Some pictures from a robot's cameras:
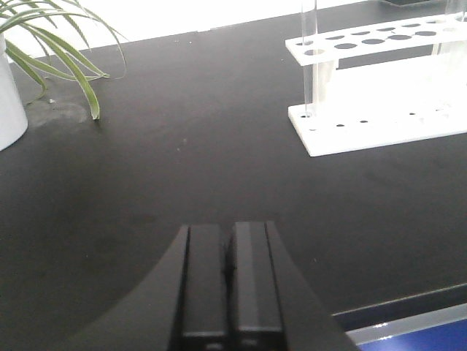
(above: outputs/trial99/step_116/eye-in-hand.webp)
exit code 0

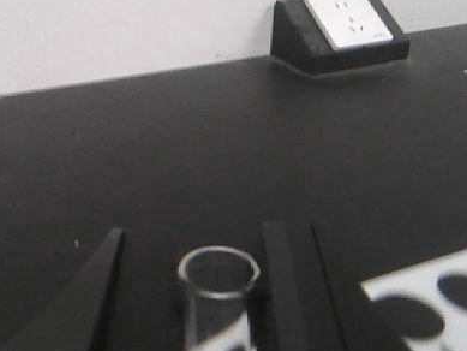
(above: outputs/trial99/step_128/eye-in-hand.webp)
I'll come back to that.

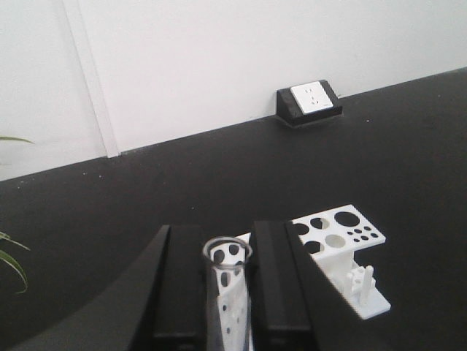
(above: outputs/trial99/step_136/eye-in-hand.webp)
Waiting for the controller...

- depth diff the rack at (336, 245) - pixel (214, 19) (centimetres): -36.1
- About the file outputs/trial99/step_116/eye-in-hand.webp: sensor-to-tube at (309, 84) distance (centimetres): 39.9
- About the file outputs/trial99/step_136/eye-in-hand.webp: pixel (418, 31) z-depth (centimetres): 102.1
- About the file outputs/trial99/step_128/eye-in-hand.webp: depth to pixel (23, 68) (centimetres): 59.8
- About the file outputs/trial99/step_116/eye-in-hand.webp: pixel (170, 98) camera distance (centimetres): 55.3
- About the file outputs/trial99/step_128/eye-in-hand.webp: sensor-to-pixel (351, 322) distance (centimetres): 9.4
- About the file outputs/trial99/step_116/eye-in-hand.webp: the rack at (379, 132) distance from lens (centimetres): 39.4
